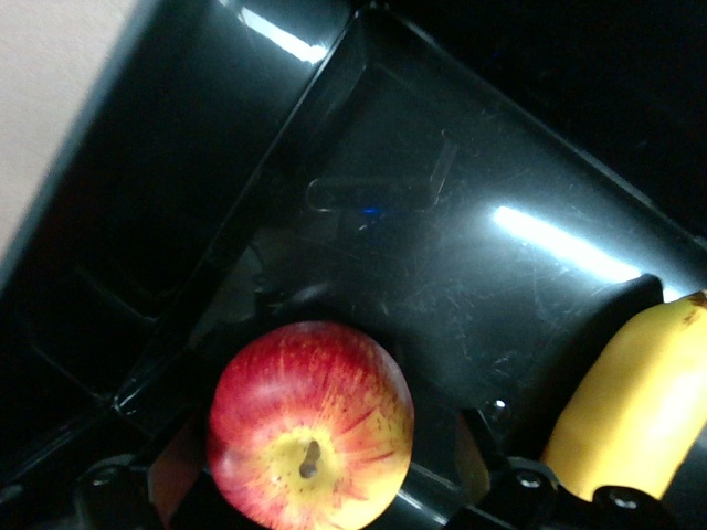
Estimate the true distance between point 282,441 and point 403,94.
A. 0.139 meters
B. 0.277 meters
A. 0.139 meters
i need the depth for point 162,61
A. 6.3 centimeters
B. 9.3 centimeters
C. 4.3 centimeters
B. 9.3 centimeters
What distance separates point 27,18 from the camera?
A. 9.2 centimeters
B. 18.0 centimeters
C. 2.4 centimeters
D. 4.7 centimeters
B. 18.0 centimeters
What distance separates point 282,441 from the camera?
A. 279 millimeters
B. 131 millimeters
B. 131 millimeters
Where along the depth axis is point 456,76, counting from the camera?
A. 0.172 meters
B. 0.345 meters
A. 0.172 meters
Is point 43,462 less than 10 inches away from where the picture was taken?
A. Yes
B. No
A. Yes
